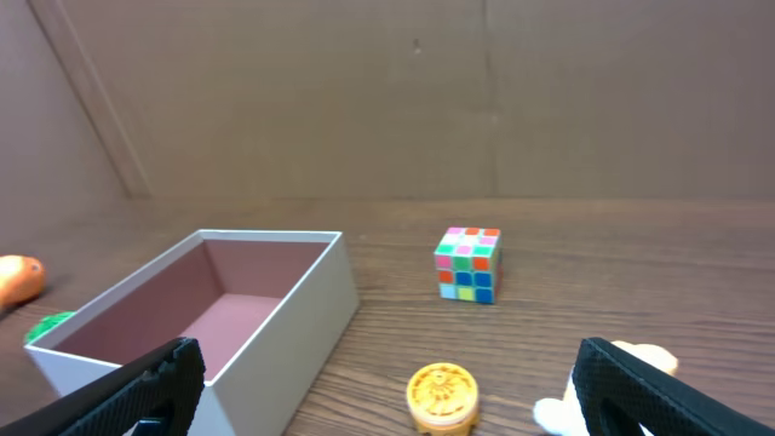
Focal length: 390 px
The left-right offset of the yellow disc with respect to the end effector is 4.1 centimetres right.
For pointing at the yellow disc, the required shift in the wrist image is down.
The separation between the fingertips and the colour-tiled puzzle cube measures 30.0 centimetres.
By my estimate, the yellow disc is 28.3 centimetres from the camera.
